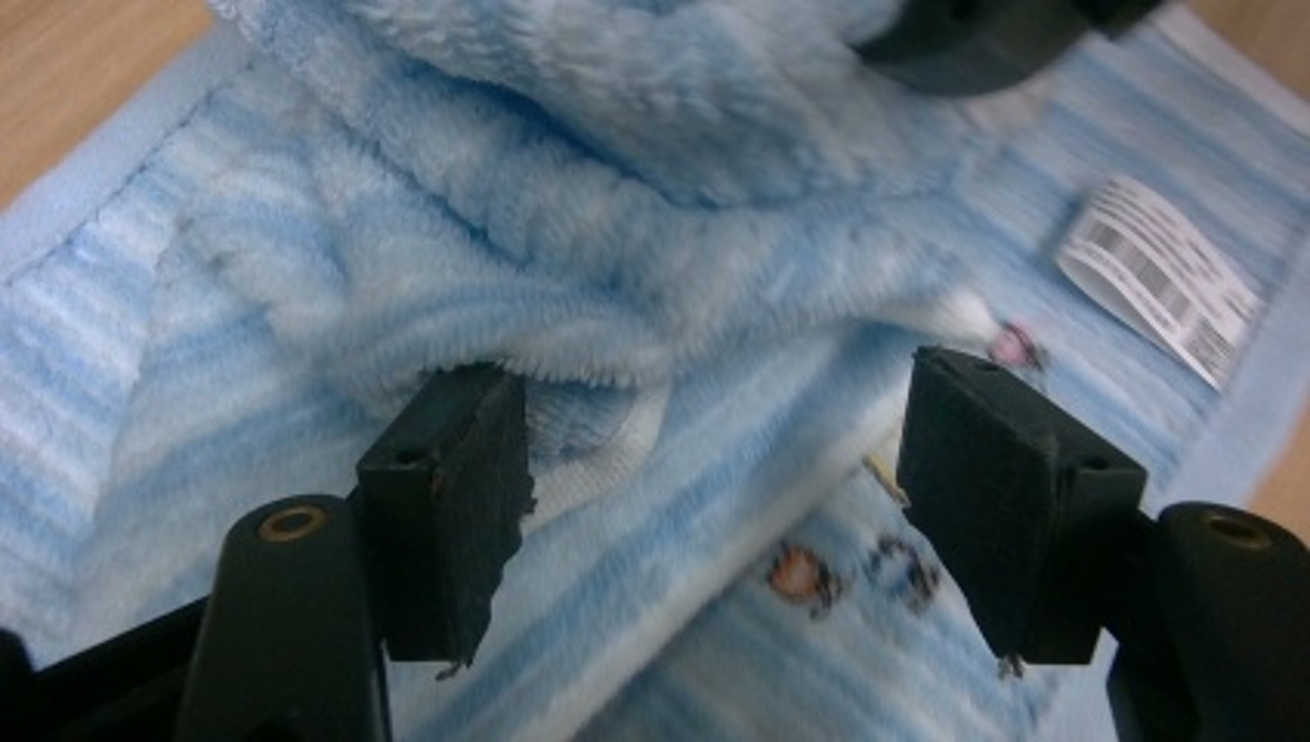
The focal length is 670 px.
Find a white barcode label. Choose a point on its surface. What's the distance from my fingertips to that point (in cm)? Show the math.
Where the fingertips would meet: pixel (712, 416), depth ~ 11.4 cm
White barcode label: pixel (1157, 276), depth ~ 14.1 cm
Ahead = object depth - fingertip depth = 14.1 - 11.4 = 2.7 cm
Right of the fingertips ~ 9.7 cm
Down from the fingertips ~ -2.8 cm
Total distance = sqrt(ahead**2 + right**2 + down**2) = sqrt(2.7**2 + 9.7**2 + (-2.8)**2) = 10.5 cm
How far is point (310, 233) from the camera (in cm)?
11.0
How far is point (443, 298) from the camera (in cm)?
9.6
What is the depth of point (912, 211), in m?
0.14
